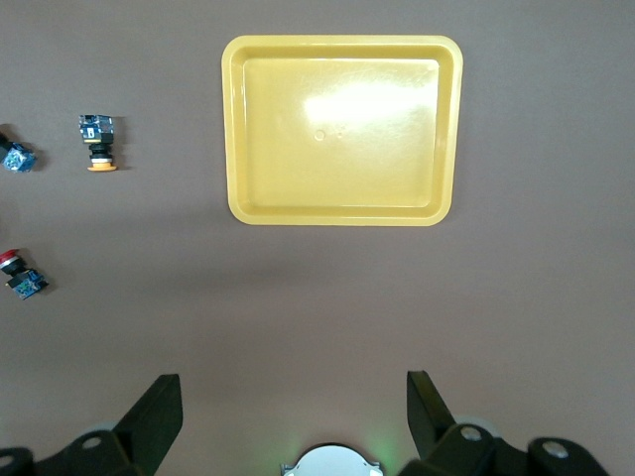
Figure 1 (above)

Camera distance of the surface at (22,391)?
697 millimetres
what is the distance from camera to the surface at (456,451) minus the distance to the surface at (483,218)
-500 millimetres
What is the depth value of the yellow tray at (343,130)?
570 millimetres
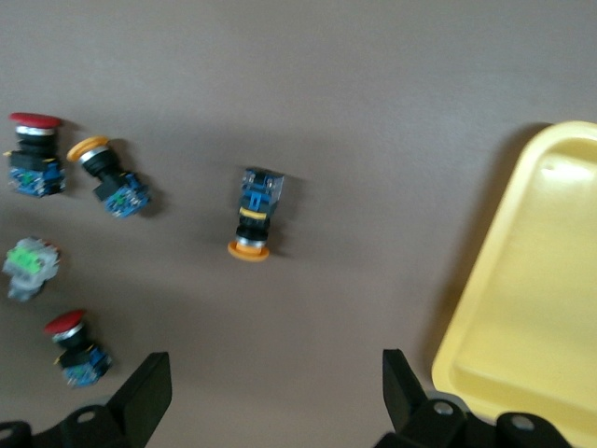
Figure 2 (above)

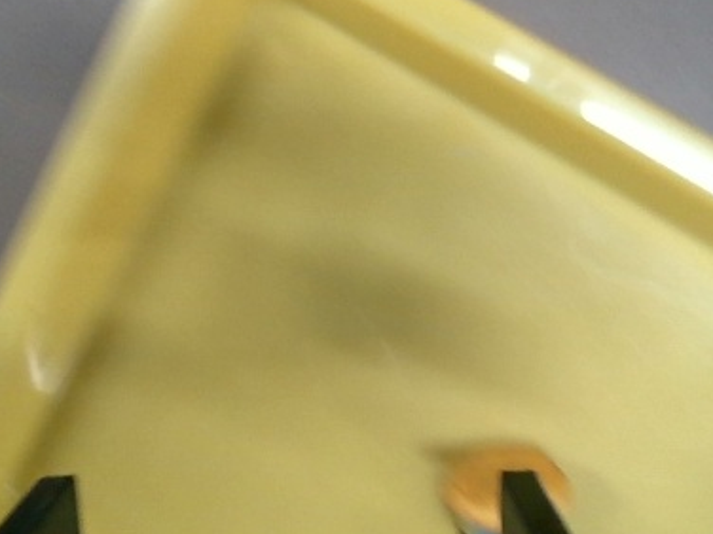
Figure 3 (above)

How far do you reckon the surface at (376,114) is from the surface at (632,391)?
117 millimetres
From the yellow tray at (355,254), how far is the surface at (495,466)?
80 millimetres
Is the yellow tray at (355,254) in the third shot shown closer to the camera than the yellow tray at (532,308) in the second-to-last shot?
Yep
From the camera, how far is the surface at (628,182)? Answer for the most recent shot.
215 millimetres
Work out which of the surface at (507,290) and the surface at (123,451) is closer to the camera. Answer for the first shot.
The surface at (123,451)
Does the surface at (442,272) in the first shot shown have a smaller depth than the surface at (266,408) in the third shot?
Nope
